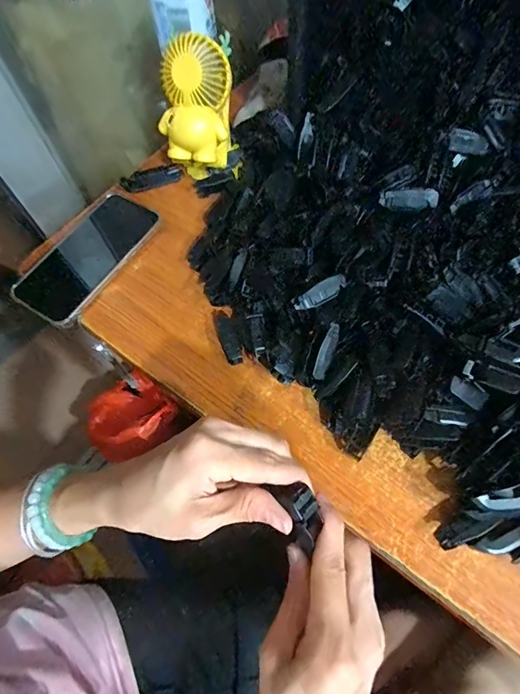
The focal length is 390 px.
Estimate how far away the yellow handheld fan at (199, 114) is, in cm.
41.0
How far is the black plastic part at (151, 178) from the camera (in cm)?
47.3
